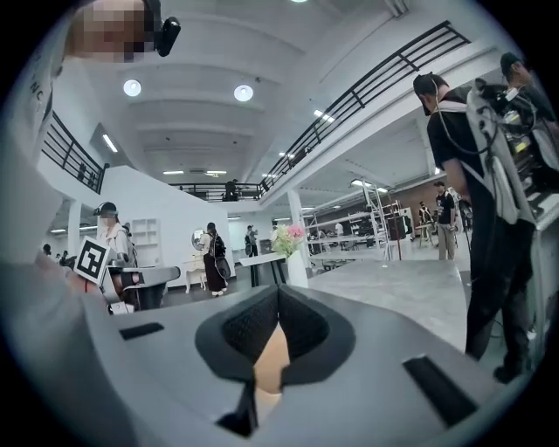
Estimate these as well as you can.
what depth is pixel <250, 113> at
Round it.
443 centimeters
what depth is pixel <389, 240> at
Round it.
218 centimeters
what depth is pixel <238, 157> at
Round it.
682 centimeters
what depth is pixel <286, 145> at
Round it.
618 centimeters
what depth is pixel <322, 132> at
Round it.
282 centimeters
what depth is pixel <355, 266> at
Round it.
74 centimeters
